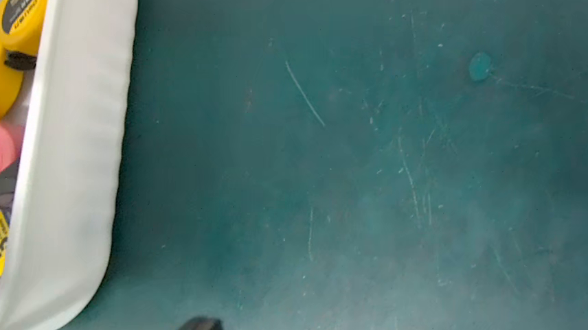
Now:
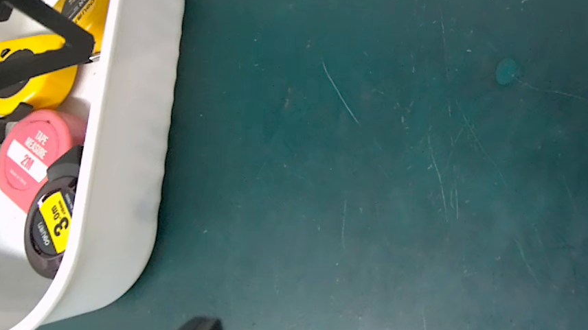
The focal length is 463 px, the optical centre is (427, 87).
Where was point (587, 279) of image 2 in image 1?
[567, 285]
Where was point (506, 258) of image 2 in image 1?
[482, 266]
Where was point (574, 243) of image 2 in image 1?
[553, 248]
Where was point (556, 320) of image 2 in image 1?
[536, 329]
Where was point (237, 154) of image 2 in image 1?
[197, 161]
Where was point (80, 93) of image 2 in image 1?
[26, 101]
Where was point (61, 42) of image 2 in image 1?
[2, 46]
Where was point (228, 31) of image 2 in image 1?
[185, 30]
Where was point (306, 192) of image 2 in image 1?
[271, 201]
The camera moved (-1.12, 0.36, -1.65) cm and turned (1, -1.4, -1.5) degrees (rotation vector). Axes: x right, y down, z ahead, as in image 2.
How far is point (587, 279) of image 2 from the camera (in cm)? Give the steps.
In image 1: (567, 285)
Lens distortion: small, but non-square pixels can throw off triangulation
Estimated depth ≈ 23.7 cm
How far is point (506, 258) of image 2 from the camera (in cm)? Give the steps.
In image 1: (482, 266)
Lens distortion: small, but non-square pixels can throw off triangulation
Estimated depth ≈ 24.9 cm
